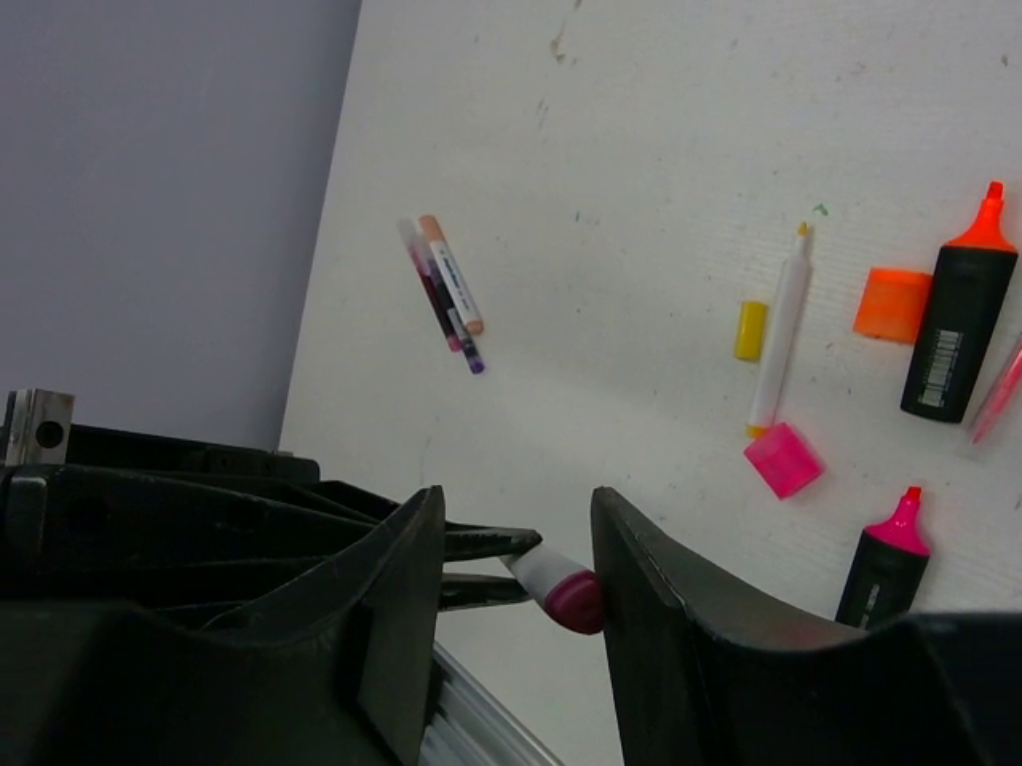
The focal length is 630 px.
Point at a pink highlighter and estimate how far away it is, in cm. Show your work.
Pixel: (559, 583)
Opposite edges: (540, 604), (582, 567)
Span in the image = sqrt((582 - 540)**2 + (604 - 567)**2) = 56 px
Physical span ~ 1.2 cm
Distance from the camera = focal length * physical span / span in the image = 630 * 1.2 / 56 = 13.5 cm
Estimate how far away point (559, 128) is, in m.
0.435
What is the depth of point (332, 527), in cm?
16.1
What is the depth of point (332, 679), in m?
0.062
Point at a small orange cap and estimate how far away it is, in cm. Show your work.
Pixel: (896, 294)
Opposite edges: (883, 339), (901, 270)
Span in the image = sqrt((901 - 883)**2 + (339 - 270)**2) = 71 px
Physical span ~ 3.2 cm
Distance from the camera = focal length * physical span / span in the image = 630 * 3.2 / 71 = 28.4 cm
